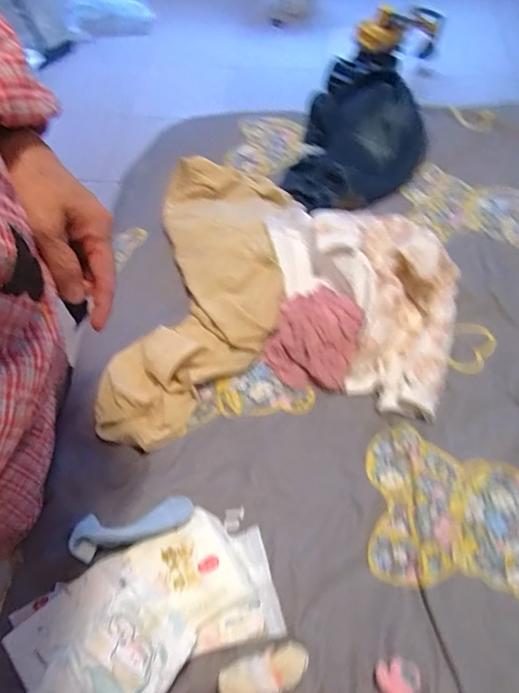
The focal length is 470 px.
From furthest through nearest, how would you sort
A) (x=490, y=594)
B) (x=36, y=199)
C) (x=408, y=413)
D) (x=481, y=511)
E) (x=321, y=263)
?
(x=321, y=263) → (x=408, y=413) → (x=481, y=511) → (x=490, y=594) → (x=36, y=199)

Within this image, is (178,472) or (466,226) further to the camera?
(466,226)

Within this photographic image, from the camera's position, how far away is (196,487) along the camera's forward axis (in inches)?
24.04

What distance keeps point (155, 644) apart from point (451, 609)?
13.76 inches

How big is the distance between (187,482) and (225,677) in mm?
236

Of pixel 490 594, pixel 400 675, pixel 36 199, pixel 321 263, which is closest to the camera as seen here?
pixel 36 199

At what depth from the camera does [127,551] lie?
55.1cm

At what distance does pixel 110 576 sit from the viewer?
0.52m

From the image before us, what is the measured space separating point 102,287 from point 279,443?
14.68 inches

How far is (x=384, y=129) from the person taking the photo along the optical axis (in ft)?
3.19

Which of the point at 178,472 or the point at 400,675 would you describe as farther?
the point at 178,472

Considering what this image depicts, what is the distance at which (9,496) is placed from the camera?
50.4cm

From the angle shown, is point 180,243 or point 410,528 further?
point 180,243

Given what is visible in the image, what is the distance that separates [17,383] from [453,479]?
1.840 ft

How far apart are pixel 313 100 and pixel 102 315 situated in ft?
2.94

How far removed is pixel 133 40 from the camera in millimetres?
2279

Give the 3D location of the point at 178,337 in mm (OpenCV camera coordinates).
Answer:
(-127, -10, 728)

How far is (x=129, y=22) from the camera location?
2.26 metres

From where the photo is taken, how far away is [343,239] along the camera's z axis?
0.77 m

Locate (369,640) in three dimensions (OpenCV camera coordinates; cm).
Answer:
(12.9, 34.7, 51.6)

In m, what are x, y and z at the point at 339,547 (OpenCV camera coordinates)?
(0.101, 0.259, 0.573)

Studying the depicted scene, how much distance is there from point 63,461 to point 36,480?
8.1cm

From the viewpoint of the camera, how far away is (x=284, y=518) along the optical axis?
595 mm
